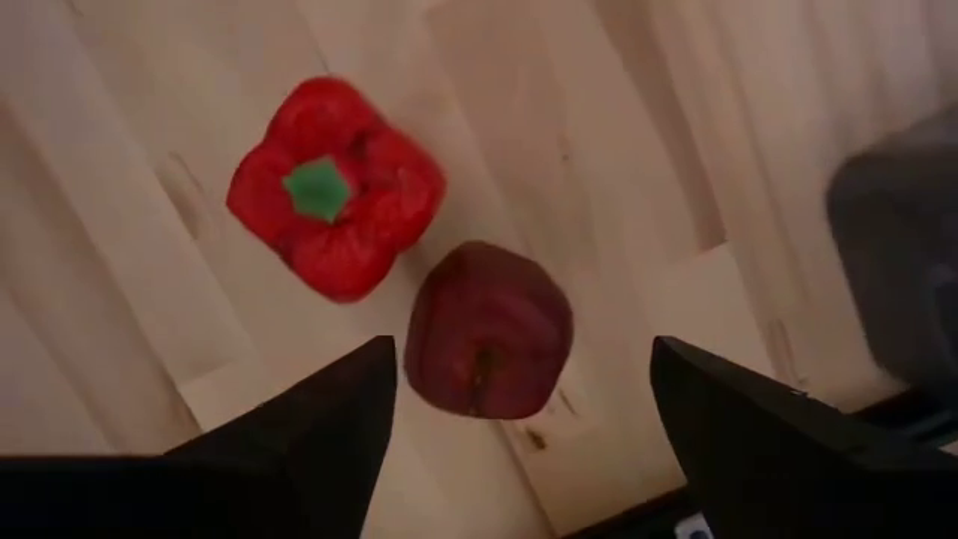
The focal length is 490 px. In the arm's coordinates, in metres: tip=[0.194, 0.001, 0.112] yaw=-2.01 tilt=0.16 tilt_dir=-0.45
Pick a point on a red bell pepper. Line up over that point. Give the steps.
Red bell pepper: at (337, 186)
Going straight down, the gripper lands at: (516, 294)
Error right in the picture: about -0.056 m
Error up in the picture: about 0.035 m
Picture right, in the arm's axes = (cos(yaw), sin(yaw)) = (cos(-2.01), sin(-2.01)) = (-0.425, -0.905)
Picture up, in the arm's axes = (-sin(yaw), cos(yaw)) = (0.905, -0.425)
Move = error right * picture right + error up * picture up = -0.056 * (-0.425, -0.905) + 0.035 * (0.905, -0.425) = (0.055, 0.036) m
Goal = tip + move = (0.194, 0.001) + (0.055, 0.036) = (0.249, 0.037) m
Distance to move = sqrt(0.055^2 + 0.036^2) = 0.066 m
Lined up before moving (within 0.02 m)? 0.066 >= 0.02, so no
